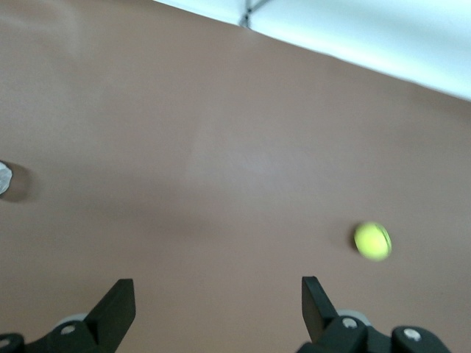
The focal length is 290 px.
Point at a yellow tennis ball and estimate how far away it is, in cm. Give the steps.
Location: (372, 237)
Edge pixels: (365, 223), (380, 260)
Size in the image = √((380 − 365)² + (260 − 223)²) = 40 px
True size ≈ 8.1 cm
Depth = focal length × true size ÷ size in the image = 290 × 8.1 ÷ 40 = 58.7 cm
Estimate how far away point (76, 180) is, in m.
0.580
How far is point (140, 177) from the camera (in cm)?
58.8
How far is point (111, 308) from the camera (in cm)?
12.2
